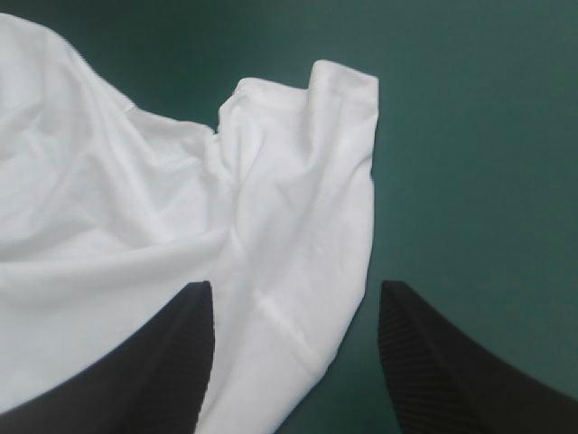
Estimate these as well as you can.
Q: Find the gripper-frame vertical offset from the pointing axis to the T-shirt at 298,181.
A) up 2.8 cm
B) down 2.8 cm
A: B
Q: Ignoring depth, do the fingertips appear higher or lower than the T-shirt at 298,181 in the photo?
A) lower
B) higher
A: A
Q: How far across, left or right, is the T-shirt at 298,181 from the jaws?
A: right 0.5 cm
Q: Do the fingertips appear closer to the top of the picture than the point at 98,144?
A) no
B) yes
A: A
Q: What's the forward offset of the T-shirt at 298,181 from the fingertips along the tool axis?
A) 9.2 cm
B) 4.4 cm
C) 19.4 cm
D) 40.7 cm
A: C
